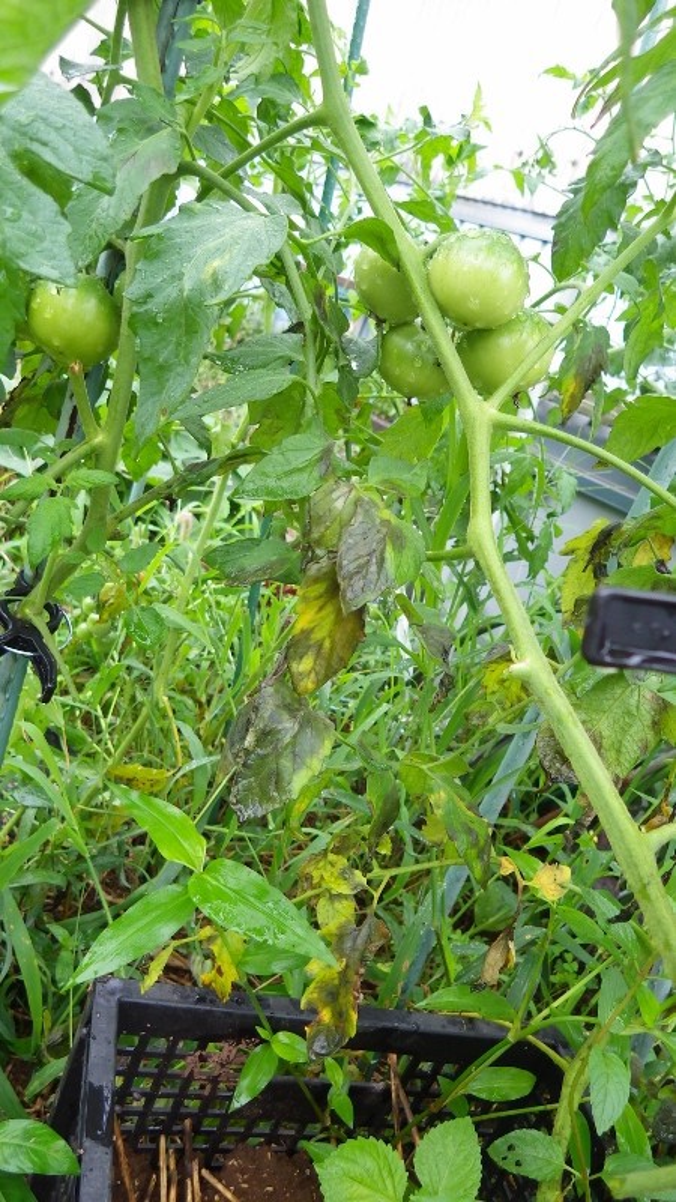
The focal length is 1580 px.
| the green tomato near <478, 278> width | 63 millimeters |
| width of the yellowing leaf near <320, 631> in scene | 43 millimeters |
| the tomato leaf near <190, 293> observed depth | 915 millimeters |
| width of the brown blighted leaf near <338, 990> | 41 millimeters |
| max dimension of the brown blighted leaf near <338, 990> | 109 millimeters |
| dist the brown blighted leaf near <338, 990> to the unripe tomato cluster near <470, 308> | 497 millimeters |
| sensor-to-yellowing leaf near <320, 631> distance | 962 millimeters |
